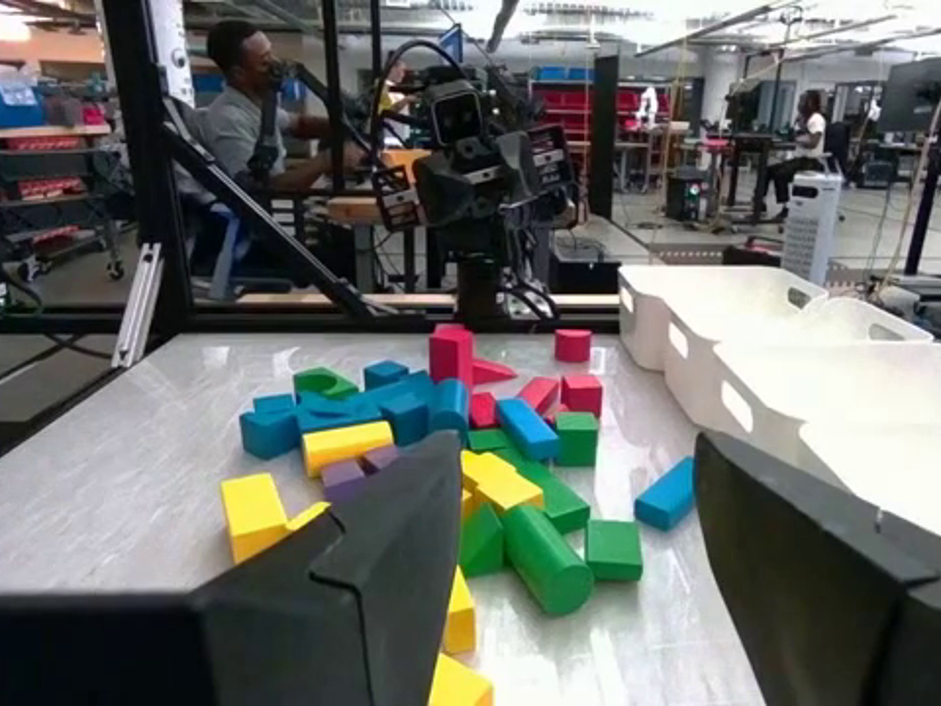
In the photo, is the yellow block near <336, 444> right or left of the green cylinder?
left
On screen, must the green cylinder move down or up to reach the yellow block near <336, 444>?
up
